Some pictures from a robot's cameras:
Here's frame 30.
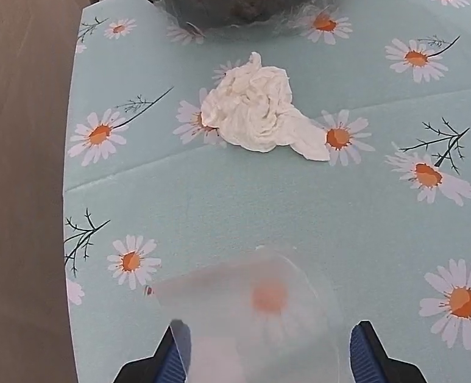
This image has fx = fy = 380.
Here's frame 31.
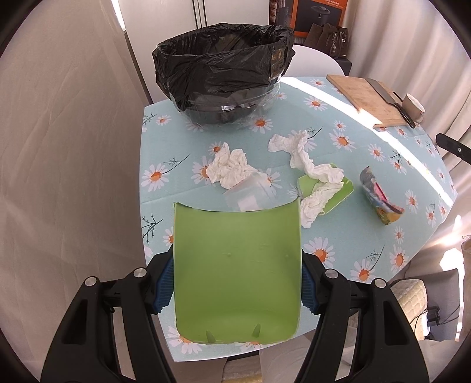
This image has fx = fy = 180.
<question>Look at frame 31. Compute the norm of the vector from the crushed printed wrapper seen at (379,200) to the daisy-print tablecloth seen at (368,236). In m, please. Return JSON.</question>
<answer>{"estimate_m": 0.068}</answer>
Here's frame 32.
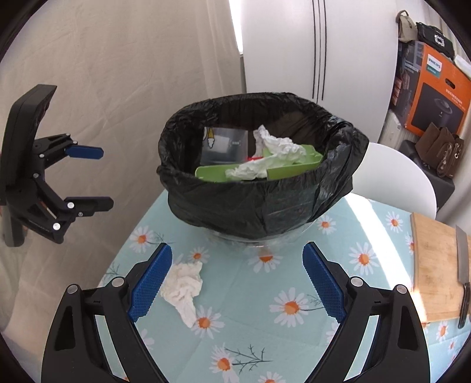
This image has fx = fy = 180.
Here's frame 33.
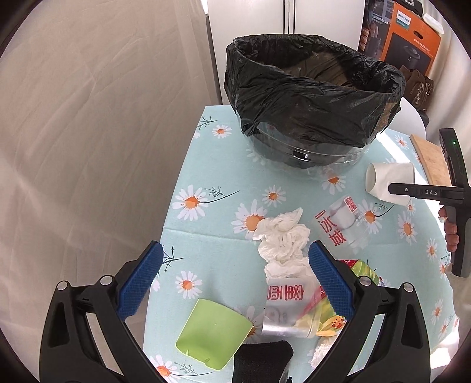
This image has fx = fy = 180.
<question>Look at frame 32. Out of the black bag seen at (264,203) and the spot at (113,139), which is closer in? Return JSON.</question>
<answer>{"estimate": "black bag seen at (264,203)"}</answer>
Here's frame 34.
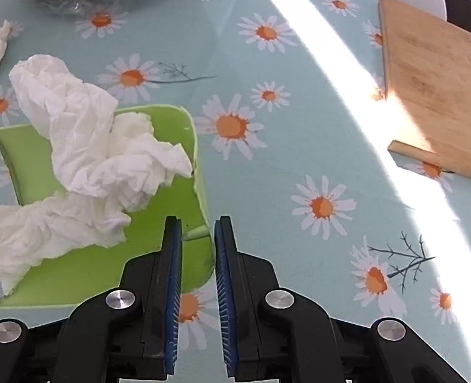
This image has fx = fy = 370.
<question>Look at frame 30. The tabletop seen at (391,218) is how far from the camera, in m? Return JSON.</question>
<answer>{"estimate_m": 0.247}</answer>
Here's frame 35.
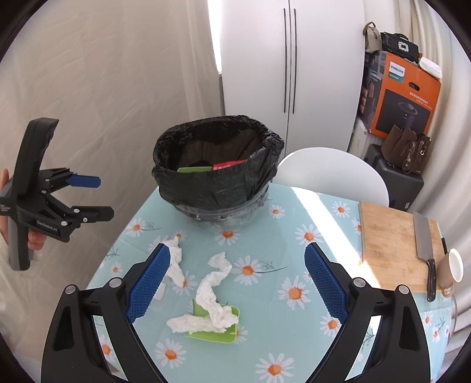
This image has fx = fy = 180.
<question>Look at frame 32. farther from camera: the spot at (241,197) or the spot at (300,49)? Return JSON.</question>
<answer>{"estimate": "spot at (300,49)"}</answer>
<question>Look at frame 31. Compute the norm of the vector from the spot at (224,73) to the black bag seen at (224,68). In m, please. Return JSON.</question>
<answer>{"estimate_m": 0.009}</answer>
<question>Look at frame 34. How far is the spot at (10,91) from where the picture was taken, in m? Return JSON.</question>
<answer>{"estimate_m": 0.299}</answer>
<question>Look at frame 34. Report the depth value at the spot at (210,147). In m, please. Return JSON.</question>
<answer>{"estimate_m": 0.304}</answer>
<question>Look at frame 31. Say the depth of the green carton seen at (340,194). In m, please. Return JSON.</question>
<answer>{"estimate_m": 0.263}</answer>
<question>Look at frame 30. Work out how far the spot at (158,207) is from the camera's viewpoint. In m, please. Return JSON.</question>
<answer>{"estimate_m": 0.280}</answer>
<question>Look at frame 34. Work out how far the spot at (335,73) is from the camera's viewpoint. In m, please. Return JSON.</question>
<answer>{"estimate_m": 0.363}</answer>
